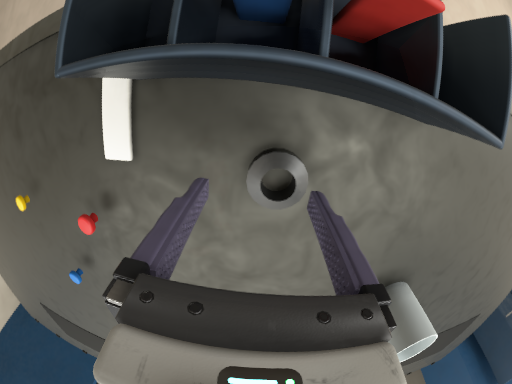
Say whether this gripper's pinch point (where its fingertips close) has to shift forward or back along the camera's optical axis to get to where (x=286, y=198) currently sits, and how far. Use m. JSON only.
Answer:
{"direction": "forward", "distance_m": 0.047}

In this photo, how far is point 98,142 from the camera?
0.216 meters

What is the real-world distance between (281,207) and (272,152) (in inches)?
2.37

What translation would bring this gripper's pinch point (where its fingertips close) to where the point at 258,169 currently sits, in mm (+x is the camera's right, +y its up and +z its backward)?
(0, 23, -36)

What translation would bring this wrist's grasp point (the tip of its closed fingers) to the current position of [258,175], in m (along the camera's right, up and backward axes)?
(0.000, 0.018, -0.037)

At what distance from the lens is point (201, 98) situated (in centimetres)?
19.7

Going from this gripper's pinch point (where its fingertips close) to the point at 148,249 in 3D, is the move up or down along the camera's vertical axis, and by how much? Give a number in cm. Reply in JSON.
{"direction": "down", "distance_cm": 2.4}

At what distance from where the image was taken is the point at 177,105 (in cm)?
20.0

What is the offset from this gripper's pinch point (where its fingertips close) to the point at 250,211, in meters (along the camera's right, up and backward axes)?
(-0.009, -0.022, -0.082)

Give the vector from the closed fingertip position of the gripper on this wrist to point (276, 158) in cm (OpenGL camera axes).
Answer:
(1.7, 3.4, -3.2)

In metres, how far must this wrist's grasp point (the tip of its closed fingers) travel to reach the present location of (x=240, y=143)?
0.073

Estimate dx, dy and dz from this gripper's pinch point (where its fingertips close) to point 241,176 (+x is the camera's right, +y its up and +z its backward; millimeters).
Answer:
(-18, 19, -64)

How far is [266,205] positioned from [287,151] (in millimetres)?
60

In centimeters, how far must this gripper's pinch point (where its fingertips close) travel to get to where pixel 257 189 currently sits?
4.3

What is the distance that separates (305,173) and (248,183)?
0.192ft

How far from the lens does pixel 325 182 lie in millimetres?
232

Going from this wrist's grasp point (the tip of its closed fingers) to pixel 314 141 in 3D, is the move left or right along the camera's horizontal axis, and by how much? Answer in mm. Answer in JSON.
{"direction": "right", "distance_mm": 59}

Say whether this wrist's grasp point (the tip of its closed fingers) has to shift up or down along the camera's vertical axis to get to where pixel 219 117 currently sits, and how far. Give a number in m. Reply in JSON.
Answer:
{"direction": "up", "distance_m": 0.078}

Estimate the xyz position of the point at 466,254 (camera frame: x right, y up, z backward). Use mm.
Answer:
(469, -139, -290)

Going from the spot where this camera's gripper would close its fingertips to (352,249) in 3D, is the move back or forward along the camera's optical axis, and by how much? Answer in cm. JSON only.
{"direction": "back", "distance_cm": 6.9}
